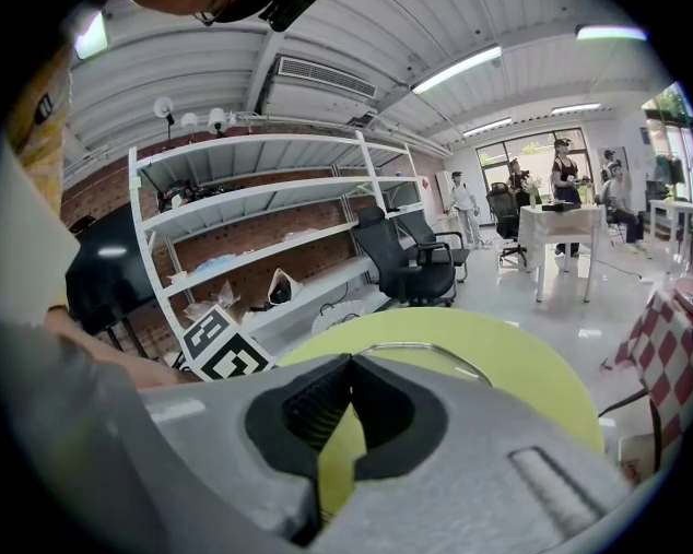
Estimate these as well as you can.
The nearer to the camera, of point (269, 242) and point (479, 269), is point (269, 242).
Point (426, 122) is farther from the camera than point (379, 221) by 1.15m.
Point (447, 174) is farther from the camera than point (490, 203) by 1.82m.
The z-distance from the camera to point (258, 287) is 1.59m.
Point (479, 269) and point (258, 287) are 2.83m apart.
